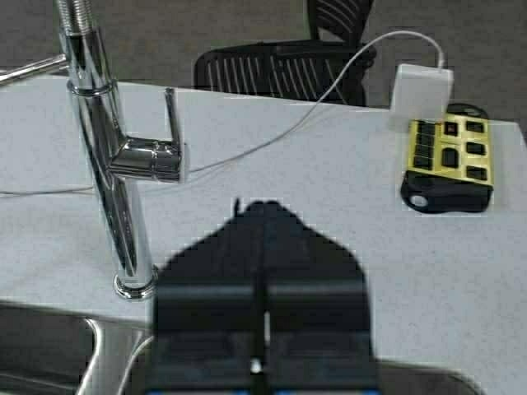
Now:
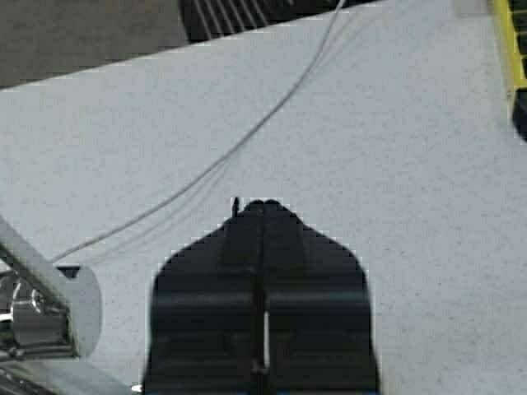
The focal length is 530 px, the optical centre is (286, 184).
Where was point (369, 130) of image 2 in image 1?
[319, 172]
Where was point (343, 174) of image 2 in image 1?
[298, 189]
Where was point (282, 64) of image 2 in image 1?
[275, 121]
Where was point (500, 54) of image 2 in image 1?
[405, 154]
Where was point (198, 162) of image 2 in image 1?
[208, 159]
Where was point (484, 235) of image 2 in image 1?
[368, 239]
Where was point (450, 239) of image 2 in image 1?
[348, 236]
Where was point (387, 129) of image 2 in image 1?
[330, 174]
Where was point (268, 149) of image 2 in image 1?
[255, 164]
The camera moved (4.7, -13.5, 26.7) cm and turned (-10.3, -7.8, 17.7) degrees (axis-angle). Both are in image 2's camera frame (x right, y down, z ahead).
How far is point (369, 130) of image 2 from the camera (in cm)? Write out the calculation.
Match in image 1: (319, 172)
Lens distortion: small
Corrected for the turn = (319, 172) rotated by (10.3, 7.8, -17.7) degrees = (373, 54)
Disparity in y = 54 - 130 = -76 px
Pixels from centre = 54 - 184 = -130 px
Depth = (focal length · move down - pixels from centre · move ahead) / disparity = (530 · (-13.5) - (-130) · 26.7) / (-76) = (-7155 - (-3471)) / (-76) = -3684 / (-76) = 48.5 cm
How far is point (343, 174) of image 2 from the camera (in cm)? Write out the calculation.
Match in image 1: (298, 189)
Lens distortion: small
Corrected for the turn = (298, 189) rotated by (10.3, 7.8, -17.7) degrees = (357, 78)
Disparity in y = 78 - 174 = -96 px
Pixels from centre = 78 - 184 = -106 px
Depth = (focal length · move down - pixels from centre · move ahead) / disparity = (530 · (-13.5) - (-106) · 26.7) / (-96) = (-7155 - (-2830.2)) / (-96) = -4324.8 / (-96) = 45.1 cm
